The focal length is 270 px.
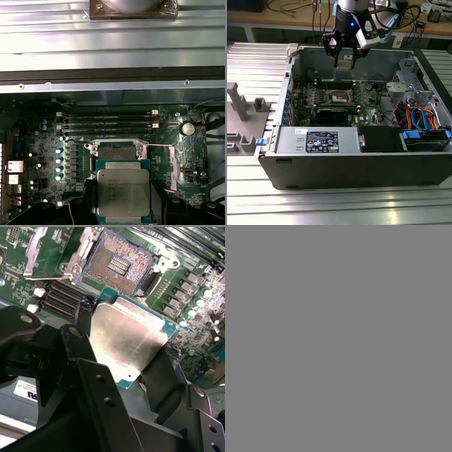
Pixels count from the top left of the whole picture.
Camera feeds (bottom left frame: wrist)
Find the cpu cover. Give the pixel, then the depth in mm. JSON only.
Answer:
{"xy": [36, 250], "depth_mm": 210}

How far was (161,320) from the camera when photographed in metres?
0.150

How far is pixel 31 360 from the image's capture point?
4.06 inches

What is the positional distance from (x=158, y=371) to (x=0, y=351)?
0.082 metres

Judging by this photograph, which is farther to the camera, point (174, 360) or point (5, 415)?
point (5, 415)

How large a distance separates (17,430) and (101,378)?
123mm

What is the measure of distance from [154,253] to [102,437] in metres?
0.228

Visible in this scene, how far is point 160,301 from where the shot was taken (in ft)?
0.958

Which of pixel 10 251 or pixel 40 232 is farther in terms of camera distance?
pixel 10 251

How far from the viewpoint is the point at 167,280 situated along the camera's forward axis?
28.0cm

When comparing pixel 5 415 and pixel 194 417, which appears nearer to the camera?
pixel 194 417

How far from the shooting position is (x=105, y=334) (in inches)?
5.72

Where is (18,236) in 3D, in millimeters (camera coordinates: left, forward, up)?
(89, 256, 98)

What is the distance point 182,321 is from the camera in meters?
0.298

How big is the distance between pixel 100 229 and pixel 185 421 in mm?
197

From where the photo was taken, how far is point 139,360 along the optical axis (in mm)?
152

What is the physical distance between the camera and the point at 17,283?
11.12 inches

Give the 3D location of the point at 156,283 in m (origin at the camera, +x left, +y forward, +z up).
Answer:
(-0.043, 0.272, 0.055)
